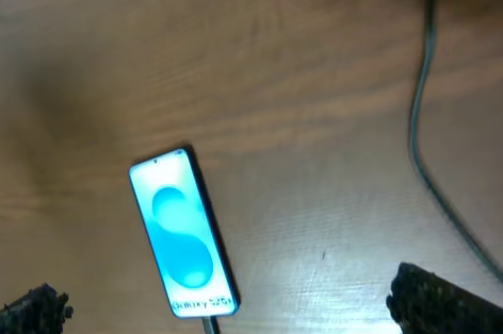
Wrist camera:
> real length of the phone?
Approximately 0.158 meters.
